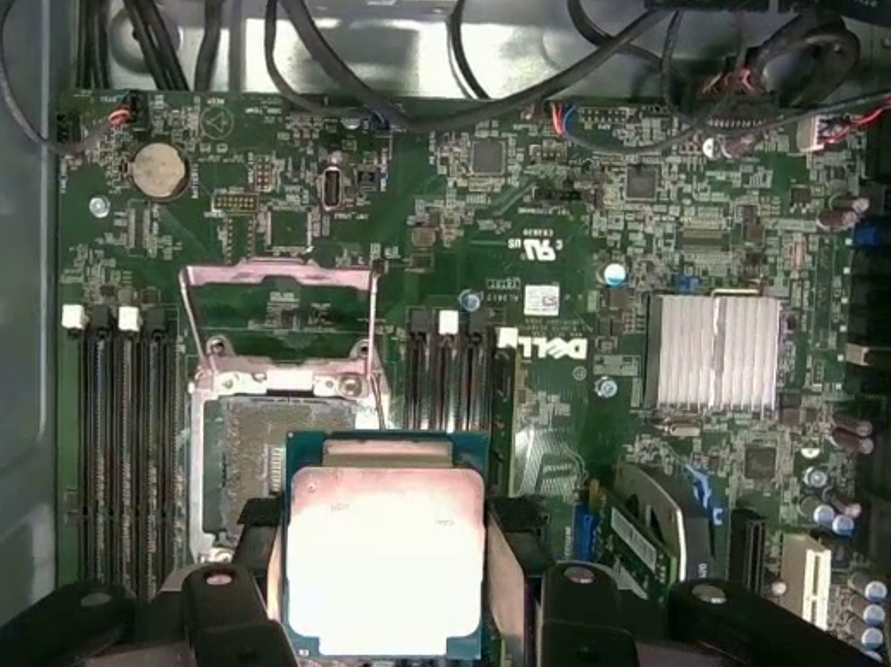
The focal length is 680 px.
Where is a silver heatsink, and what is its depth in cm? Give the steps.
Pixel: (712, 343)
Edges: (649, 350), (778, 355)
Size in the image = √((778 - 649)² + (355 - 350)²) = 129 px
Real size ≈ 4.7 cm
Distance = focal length · real size / size in the image = 680 · 4.7 / 129 = 24.8 cm
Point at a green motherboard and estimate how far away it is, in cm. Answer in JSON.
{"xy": [497, 223], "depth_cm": 25.9}
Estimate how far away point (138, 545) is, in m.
0.266
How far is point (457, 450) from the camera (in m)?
0.154
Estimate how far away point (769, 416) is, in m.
0.261
